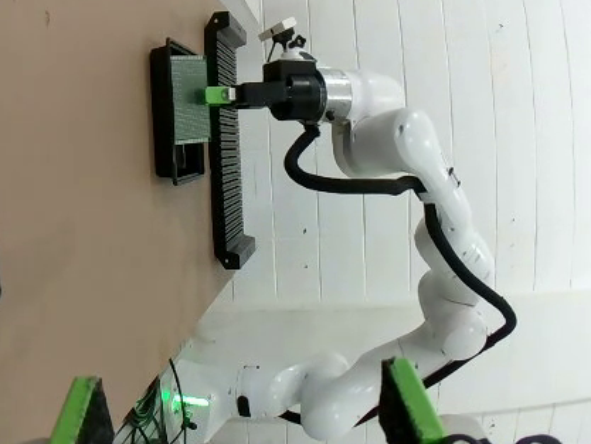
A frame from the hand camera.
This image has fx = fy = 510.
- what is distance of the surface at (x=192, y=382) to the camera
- It's about 103.5 cm away.
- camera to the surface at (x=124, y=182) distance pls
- I'd say 52.9 cm.
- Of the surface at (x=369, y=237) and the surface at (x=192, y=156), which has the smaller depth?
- That's the surface at (x=192, y=156).
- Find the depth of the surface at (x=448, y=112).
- Somewhere near 199.8 cm.
